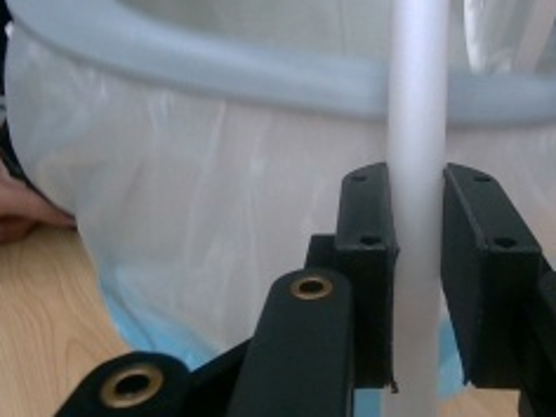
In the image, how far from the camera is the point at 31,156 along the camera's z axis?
179mm

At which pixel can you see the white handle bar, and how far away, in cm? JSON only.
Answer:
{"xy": [415, 116], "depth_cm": 9.9}

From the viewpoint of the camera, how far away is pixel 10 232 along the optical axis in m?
0.399

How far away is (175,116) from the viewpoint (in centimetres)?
13.9

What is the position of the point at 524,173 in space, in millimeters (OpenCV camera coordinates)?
(67, -10, 131)

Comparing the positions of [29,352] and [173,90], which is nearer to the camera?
[173,90]

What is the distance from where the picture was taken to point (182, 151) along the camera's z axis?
143mm

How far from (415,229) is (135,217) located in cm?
10.5

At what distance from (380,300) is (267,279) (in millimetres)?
76

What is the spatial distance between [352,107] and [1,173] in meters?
0.305

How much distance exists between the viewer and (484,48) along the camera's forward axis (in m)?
0.189

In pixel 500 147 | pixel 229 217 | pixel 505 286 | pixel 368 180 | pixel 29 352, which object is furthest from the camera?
pixel 29 352

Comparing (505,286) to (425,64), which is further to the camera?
(425,64)

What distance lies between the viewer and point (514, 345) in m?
0.075

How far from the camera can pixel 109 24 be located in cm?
14.0

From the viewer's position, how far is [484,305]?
0.074 meters

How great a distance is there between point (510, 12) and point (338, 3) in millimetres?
139

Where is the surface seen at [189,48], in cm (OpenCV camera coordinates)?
(-2.2, -4.0, 13.3)
